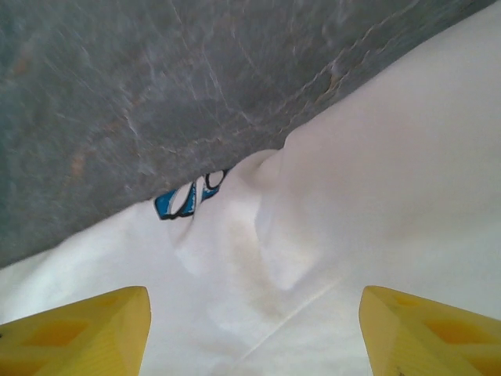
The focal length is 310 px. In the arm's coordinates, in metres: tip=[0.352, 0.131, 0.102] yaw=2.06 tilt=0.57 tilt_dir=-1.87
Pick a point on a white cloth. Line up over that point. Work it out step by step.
White cloth: pixel (254, 307)
Going straight down, the gripper lands at: (315, 241)
Offset right in the image: about -0.028 m
Offset up in the image: about -0.035 m
Image right, in the arm's axes = (cos(yaw), sin(yaw)) = (cos(2.06), sin(2.06)) = (-0.470, 0.883)
Image up, in the arm's axes = (-sin(yaw), cos(yaw)) = (-0.883, -0.470)
Move = offset right * image right + offset up * image up = -0.028 * (-0.470, 0.883) + (-0.035) * (-0.883, -0.470) = (0.044, -0.008) m
New position = tip + move = (0.352, 0.131) + (0.044, -0.008) = (0.396, 0.123) m
Distance to move = sqrt(0.044^2 + (-0.008)^2) = 0.045 m
Already lined up (within 0.02 m)? 0.045 >= 0.02, so no
